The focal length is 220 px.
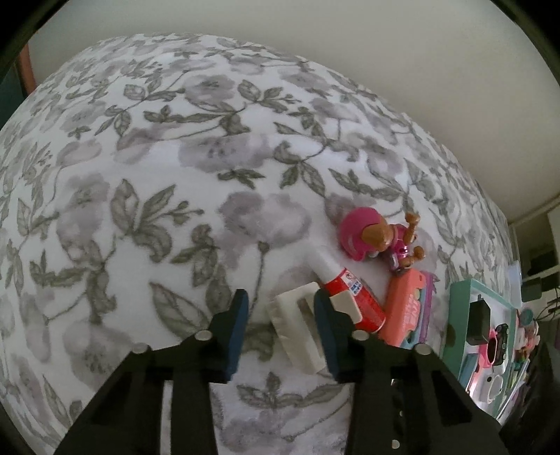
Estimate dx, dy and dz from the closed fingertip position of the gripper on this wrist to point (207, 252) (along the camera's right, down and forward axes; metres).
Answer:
(-0.048, -0.027, 0.008)

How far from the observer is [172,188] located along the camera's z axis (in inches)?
5.72

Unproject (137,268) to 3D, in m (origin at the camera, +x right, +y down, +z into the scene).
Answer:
(-0.096, 0.019, 0.122)

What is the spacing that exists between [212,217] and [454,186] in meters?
0.371

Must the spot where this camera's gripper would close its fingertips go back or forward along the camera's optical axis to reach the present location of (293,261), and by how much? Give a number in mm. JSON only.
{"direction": "forward", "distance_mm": 23}

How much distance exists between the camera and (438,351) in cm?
16.3

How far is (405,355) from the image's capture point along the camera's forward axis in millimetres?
65

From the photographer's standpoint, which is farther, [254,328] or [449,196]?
[449,196]

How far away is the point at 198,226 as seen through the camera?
14.2cm

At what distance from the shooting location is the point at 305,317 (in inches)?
4.54

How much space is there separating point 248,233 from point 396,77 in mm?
396

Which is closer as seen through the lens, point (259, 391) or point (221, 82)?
point (259, 391)

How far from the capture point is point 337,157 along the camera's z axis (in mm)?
192

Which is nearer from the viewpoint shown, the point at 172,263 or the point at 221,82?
the point at 172,263

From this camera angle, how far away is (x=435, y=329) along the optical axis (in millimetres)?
171

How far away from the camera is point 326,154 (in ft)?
0.619

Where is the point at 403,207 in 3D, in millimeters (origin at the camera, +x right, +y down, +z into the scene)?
(134, -36, 203)

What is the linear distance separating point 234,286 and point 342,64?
1.341 feet

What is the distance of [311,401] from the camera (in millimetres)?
123

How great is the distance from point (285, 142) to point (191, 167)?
0.266ft

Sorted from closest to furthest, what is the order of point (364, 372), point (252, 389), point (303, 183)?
point (364, 372)
point (252, 389)
point (303, 183)

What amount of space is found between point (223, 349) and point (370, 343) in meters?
0.057

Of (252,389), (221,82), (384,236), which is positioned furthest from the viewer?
(221,82)

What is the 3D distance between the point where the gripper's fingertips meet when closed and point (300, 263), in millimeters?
33

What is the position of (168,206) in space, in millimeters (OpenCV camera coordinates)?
(-80, -25, 140)

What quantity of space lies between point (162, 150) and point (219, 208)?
0.072 m

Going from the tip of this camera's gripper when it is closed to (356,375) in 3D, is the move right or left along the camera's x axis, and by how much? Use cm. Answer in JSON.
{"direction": "right", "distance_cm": 2.8}
